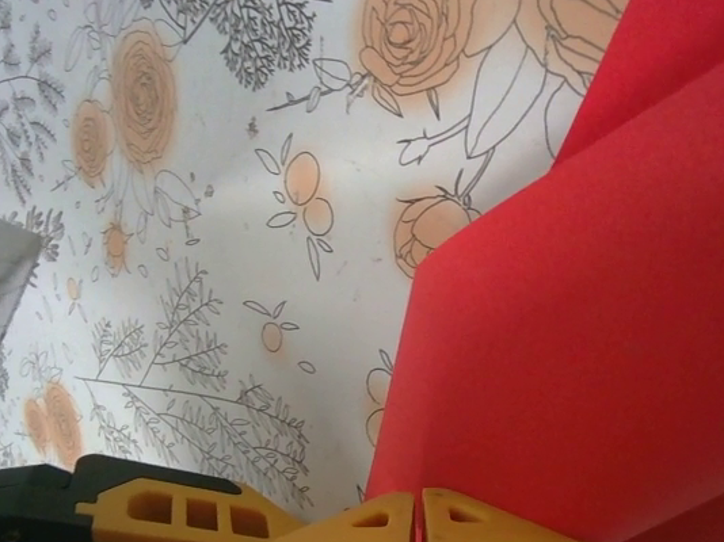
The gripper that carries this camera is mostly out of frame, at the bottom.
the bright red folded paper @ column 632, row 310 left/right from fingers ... right: 2.6 centimetres
